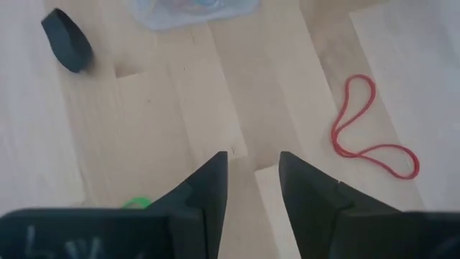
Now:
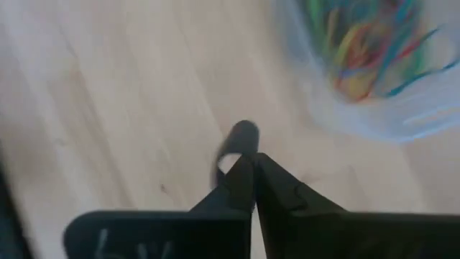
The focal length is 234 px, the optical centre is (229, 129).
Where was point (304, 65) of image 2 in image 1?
out of view
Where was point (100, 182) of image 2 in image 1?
out of view
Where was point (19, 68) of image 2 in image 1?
out of view
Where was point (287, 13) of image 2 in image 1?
out of view
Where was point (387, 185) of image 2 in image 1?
[189, 86]
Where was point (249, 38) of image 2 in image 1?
out of view
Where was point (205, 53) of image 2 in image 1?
out of view
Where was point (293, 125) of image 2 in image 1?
[112, 24]
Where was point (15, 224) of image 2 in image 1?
out of view
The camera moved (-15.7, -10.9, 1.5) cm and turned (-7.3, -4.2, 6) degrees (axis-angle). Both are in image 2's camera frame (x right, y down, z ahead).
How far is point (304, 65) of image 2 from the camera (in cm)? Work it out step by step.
Match in image 1: out of view, so can't triangulate
Estimated depth ≈ 19.5 cm
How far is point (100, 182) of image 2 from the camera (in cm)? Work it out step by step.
Match in image 1: out of view, so can't triangulate
Estimated depth ≈ 19.2 cm
